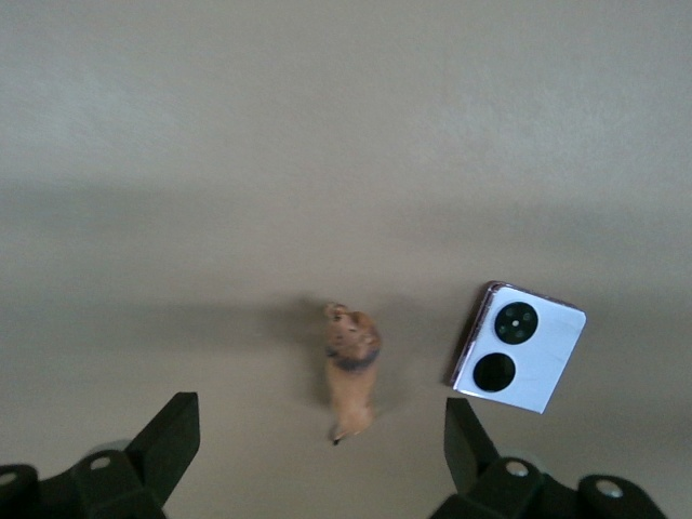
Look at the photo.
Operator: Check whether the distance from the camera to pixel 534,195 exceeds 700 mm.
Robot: no
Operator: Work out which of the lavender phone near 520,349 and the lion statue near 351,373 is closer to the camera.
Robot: the lion statue
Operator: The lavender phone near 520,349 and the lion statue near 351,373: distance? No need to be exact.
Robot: approximately 131 mm
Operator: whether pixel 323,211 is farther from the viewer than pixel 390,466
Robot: no
